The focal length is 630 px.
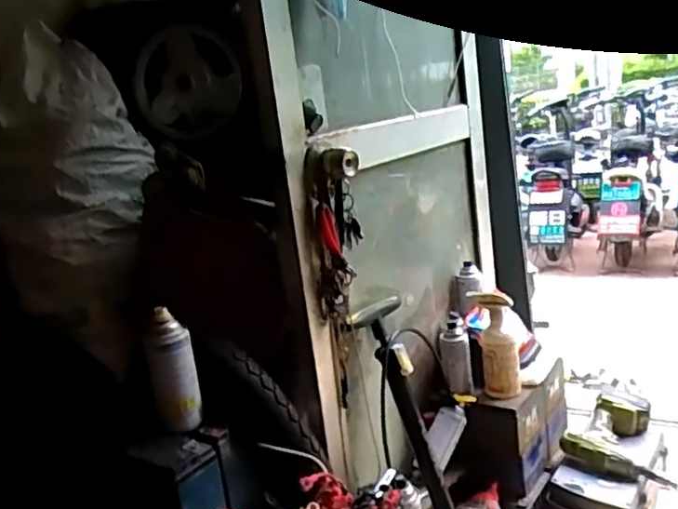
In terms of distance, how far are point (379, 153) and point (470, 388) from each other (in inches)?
21.67

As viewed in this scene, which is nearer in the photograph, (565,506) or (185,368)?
(185,368)

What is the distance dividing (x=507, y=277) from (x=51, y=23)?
1.404 meters

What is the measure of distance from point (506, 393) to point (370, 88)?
2.211 ft

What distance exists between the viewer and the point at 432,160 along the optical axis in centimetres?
136.2

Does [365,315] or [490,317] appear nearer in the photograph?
[365,315]

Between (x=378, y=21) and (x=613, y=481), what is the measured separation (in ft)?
3.399

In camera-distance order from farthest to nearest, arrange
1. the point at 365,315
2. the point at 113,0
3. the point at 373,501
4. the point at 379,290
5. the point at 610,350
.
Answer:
1. the point at 610,350
2. the point at 113,0
3. the point at 379,290
4. the point at 365,315
5. the point at 373,501

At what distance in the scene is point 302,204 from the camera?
0.999 meters

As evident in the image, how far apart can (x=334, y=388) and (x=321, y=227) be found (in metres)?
0.280

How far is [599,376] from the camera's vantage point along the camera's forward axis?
2.157 metres

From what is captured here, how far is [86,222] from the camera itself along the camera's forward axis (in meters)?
1.263

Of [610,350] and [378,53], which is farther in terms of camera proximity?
[610,350]

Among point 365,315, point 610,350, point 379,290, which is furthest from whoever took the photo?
point 610,350

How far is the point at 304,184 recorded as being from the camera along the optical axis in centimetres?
100.2

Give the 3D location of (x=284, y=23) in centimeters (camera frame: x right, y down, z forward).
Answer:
(-8.5, -35.3, 95.9)

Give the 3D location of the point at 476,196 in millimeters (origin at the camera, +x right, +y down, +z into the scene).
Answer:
(340, -143, 1585)

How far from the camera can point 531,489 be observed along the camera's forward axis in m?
1.330

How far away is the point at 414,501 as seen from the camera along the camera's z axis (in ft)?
3.571

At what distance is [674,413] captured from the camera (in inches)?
76.79

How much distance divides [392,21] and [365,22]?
8.2 cm

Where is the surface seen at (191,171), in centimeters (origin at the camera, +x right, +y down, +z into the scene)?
(-27.2, -15.2, 113.7)

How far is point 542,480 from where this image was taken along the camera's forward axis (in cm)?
137.9
